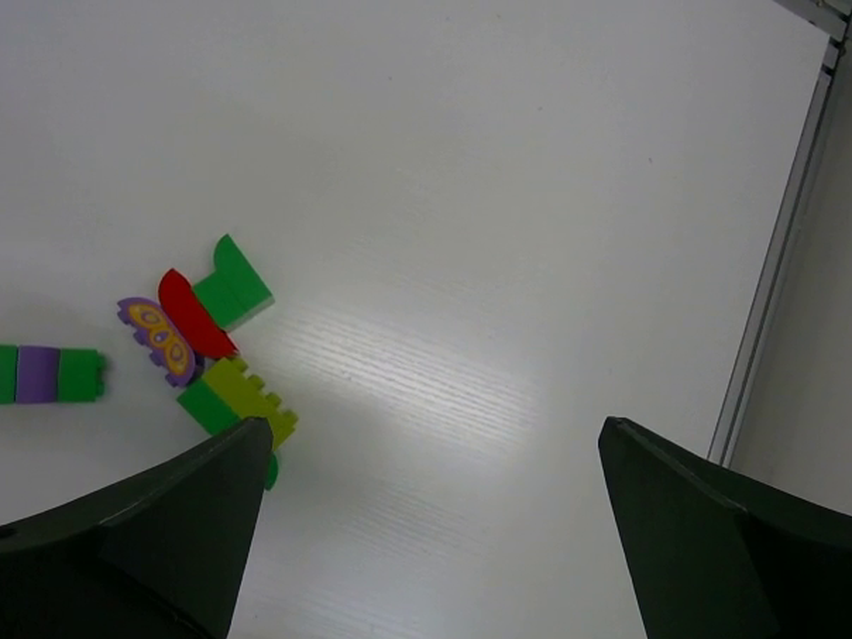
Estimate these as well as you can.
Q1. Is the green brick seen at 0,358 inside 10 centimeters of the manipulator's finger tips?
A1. Nope.

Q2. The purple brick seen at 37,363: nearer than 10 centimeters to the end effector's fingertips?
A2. Nope.

